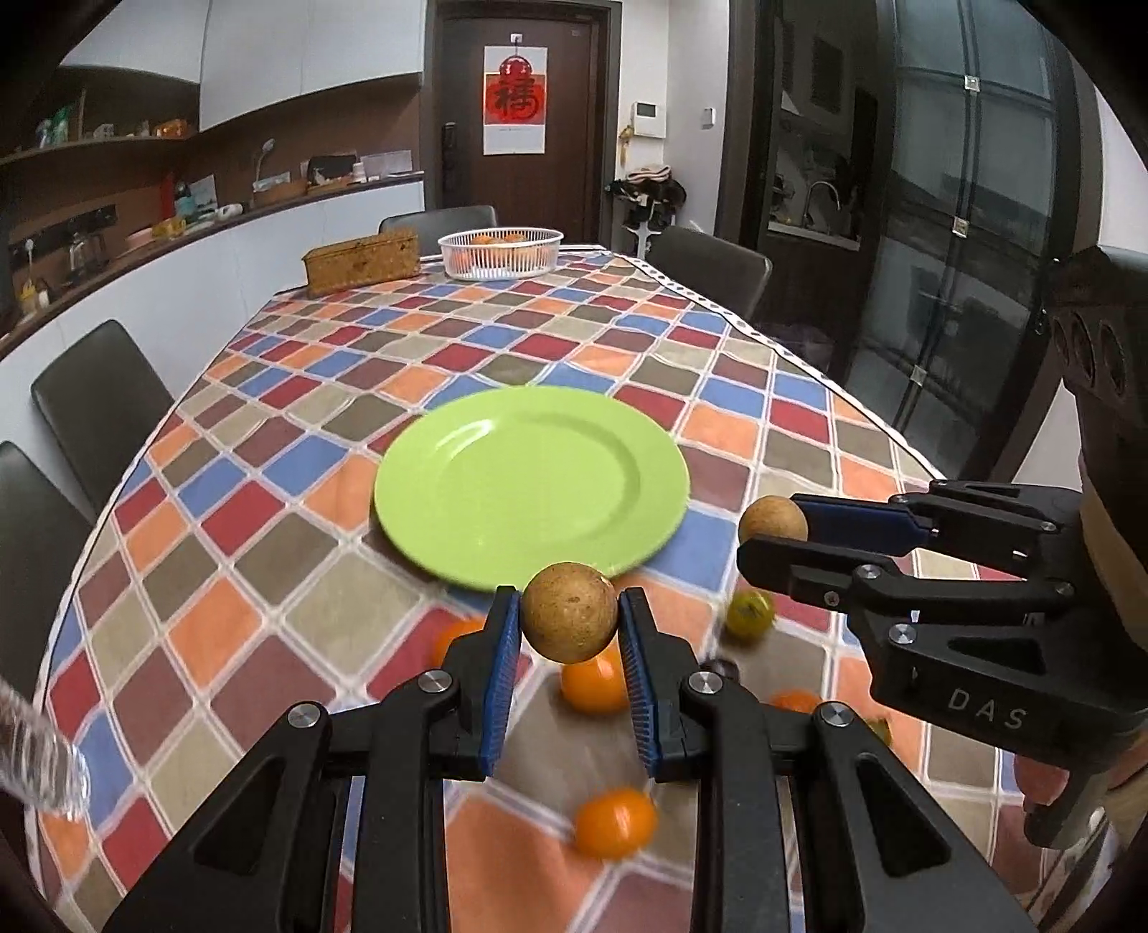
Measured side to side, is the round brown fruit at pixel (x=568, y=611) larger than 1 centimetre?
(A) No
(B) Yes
B
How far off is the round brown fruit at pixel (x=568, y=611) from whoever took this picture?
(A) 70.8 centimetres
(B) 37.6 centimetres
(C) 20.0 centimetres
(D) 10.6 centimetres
D
